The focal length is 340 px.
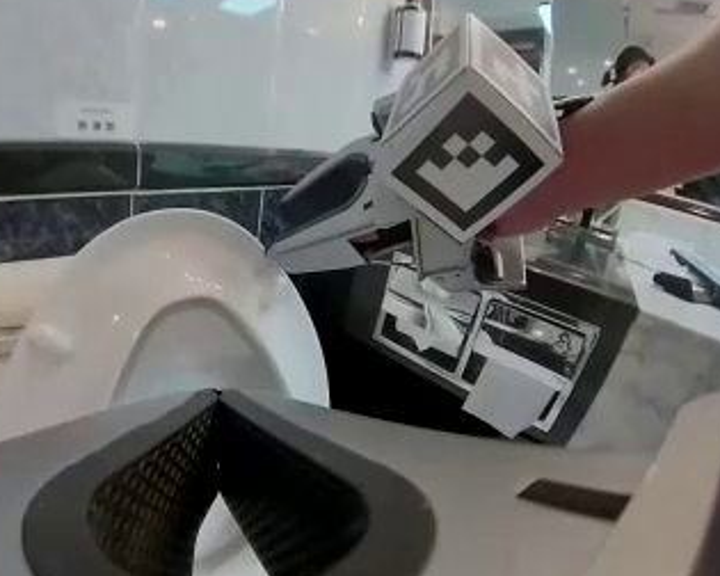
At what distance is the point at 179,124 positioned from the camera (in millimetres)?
377

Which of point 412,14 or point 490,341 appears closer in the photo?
point 490,341

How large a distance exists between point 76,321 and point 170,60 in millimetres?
351

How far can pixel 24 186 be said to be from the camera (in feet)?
0.799

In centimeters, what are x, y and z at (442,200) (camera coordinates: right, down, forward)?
(4.3, -4.3, 18.1)

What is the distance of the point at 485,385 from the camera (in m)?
0.542

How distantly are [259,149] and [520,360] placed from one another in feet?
1.606

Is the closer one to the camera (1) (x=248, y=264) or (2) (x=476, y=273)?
(2) (x=476, y=273)

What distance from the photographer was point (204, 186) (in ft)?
1.465

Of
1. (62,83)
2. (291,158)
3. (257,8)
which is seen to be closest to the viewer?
(62,83)

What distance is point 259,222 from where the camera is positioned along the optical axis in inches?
22.30

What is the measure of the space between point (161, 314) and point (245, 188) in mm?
337

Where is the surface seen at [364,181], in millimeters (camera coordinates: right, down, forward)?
(5, -68, 224)

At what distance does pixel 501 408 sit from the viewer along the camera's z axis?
533 millimetres

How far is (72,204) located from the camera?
0.300 metres

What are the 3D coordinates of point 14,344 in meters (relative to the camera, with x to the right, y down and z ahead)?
(-0.321, 0.076, 0.228)

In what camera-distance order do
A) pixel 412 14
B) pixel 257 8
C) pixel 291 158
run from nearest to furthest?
1. pixel 257 8
2. pixel 291 158
3. pixel 412 14

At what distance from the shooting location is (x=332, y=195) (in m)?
0.272

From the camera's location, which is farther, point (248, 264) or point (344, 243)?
point (248, 264)

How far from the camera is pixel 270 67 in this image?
0.460m

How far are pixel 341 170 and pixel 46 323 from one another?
252mm

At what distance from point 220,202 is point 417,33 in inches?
22.40

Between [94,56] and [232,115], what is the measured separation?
0.216 meters
